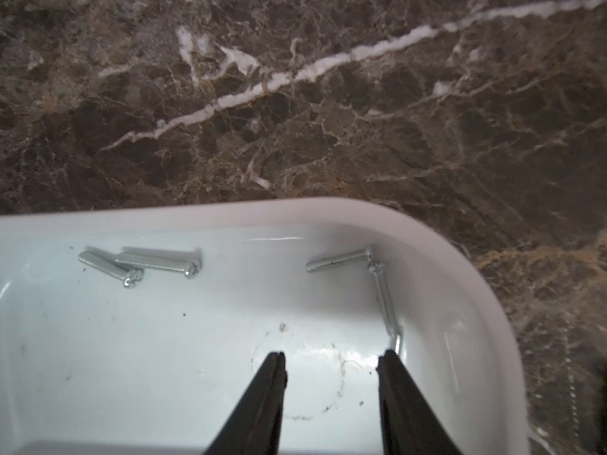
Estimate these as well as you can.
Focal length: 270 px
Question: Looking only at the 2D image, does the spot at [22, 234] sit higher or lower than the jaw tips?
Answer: Higher.

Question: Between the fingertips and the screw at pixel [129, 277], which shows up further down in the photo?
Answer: The fingertips.

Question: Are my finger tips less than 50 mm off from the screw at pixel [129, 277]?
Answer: No.

